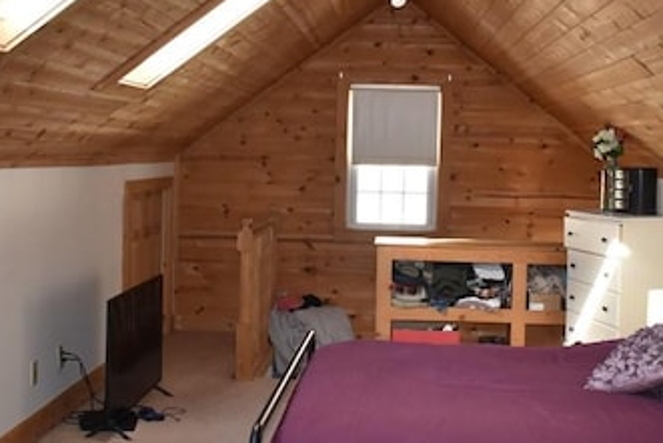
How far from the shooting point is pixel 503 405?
3253 mm

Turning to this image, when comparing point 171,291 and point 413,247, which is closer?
point 413,247

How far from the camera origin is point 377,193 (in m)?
7.35

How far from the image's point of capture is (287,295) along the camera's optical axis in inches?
287

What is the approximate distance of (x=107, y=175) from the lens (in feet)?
19.5

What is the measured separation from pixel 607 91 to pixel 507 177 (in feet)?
7.86

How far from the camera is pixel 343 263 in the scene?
7350mm

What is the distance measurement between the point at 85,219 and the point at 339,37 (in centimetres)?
269

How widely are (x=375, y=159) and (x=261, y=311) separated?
5.67ft

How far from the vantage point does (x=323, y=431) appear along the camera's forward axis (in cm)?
293

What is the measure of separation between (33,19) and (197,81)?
93.7 inches

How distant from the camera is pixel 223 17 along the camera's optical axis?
188 inches

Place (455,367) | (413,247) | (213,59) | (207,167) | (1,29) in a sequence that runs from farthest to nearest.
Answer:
(207,167)
(413,247)
(213,59)
(455,367)
(1,29)

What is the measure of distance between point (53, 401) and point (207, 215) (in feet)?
8.74

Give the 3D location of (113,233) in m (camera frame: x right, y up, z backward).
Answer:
(-1.51, -0.08, -6.11)

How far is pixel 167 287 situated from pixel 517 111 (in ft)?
10.7

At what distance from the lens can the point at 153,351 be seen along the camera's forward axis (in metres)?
5.41

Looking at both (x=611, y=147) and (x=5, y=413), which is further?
(x=611, y=147)

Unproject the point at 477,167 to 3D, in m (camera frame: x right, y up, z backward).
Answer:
(1.21, 0.45, -7.17)

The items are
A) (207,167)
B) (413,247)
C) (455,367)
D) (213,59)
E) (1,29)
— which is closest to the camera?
(1,29)

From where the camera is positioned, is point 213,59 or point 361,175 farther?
point 361,175

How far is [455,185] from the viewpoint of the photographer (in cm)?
721

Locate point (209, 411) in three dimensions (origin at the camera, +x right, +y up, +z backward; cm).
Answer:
(-74, -115, -530)
